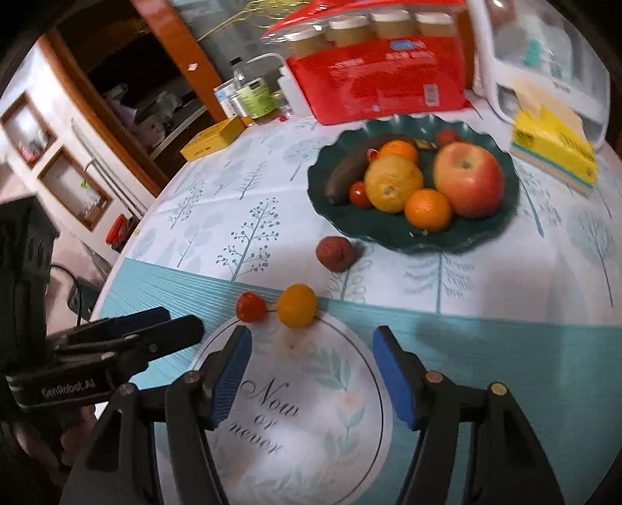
is point <170, 140> further away than 300 centimeters from cam
Yes or no? no
the depth at the red tomato at <250, 306>? ~20.4 centimeters
Taking point <385, 261> as the reference, how far behind it is point <161, 211> in depth? ~26.8 centimeters
